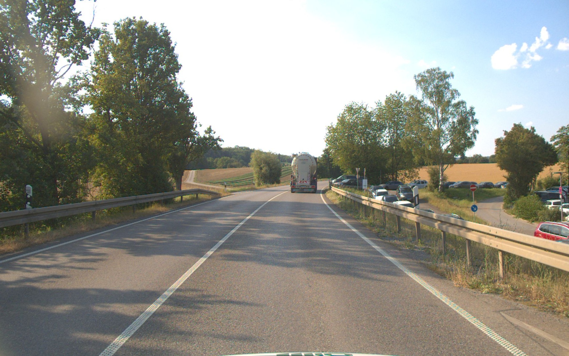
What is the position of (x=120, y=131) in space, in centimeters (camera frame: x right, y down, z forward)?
(-1075, -265, 3051)

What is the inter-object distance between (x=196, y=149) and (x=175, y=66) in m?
30.9

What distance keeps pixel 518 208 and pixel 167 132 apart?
111 feet

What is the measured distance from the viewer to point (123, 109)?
2625cm

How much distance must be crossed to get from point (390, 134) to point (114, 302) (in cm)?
7601

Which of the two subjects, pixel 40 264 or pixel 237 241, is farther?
pixel 237 241

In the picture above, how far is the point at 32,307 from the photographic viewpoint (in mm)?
5672

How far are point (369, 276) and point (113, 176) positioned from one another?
20.9m

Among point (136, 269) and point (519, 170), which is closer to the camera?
point (136, 269)

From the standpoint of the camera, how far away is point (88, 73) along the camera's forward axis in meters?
25.2

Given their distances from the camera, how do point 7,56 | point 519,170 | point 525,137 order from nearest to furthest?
point 7,56 < point 519,170 < point 525,137

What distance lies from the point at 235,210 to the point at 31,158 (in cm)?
834

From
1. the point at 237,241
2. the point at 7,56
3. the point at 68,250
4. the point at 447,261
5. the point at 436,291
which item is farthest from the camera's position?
the point at 7,56

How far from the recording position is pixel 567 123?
37.9 m

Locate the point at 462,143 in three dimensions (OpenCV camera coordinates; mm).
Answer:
(21242, -3686, 58693)

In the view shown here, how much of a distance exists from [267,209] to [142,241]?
11.1 metres

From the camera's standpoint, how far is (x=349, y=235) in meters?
12.6

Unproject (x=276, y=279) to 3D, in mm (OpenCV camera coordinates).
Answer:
(-185, 1484, 7111)

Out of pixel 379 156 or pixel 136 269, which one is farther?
pixel 379 156

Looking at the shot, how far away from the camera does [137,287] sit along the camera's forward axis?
661 centimetres

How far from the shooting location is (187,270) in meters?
7.83

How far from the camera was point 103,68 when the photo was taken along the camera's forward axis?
1022 inches

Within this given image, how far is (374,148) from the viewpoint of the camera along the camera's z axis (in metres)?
77.9
